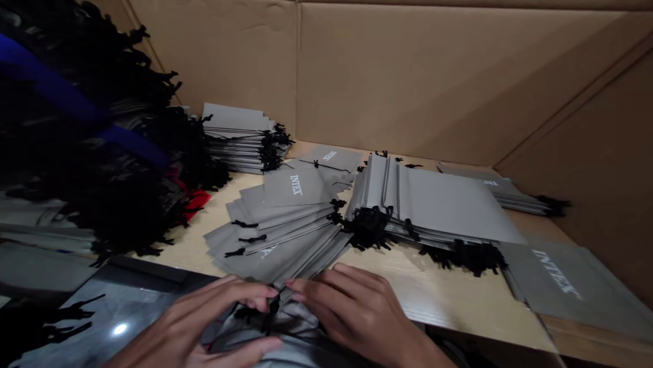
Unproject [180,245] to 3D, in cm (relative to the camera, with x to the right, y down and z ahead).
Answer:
(-25.2, 14.1, 28.3)

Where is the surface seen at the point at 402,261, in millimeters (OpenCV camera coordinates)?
(131, 180, 320)

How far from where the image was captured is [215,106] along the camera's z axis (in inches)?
20.08

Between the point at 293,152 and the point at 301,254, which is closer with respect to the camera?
the point at 301,254

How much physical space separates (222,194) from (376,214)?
34.3cm

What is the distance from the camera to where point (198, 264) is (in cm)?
26.5

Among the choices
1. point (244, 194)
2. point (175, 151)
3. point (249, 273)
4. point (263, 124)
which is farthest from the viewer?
point (263, 124)

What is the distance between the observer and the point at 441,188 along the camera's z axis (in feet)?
1.121

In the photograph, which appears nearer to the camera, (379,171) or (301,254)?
(301,254)

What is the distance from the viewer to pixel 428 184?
0.349 m

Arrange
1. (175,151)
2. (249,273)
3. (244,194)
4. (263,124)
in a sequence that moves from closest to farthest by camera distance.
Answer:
(249,273) < (175,151) < (244,194) < (263,124)

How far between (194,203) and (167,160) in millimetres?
137

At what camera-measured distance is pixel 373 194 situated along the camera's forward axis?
281 millimetres

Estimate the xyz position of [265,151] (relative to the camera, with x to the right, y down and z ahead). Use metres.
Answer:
(-0.158, -0.112, 0.446)

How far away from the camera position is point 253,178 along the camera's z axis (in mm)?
461

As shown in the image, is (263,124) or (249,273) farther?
(263,124)

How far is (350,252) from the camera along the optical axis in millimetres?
318

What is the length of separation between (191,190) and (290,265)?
284mm

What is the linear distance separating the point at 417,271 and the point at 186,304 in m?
0.323

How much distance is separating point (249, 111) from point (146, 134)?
1.229 feet

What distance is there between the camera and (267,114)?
62.2 cm

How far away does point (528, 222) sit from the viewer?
0.428m

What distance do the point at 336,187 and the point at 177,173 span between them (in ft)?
1.115
